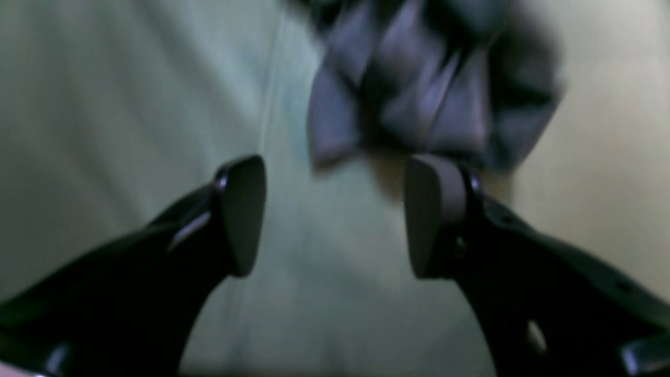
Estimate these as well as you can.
Quick one: depth of the point at (576, 225)?
10.4 inches
Quick one: depth of the shirt at pixel (428, 87)?
10.5 inches
Quick one: depth of the point at (385, 114)?
10.2 inches
Quick one: depth of the point at (301, 146)?
9.7 inches
Quick one: depth of the point at (511, 194)?
10.4 inches
Quick one: depth of the point at (551, 150)?
11.0 inches
Judging from the image, how far is the shirt at pixel (428, 87) from the point at (301, 146)?
5.1 inches
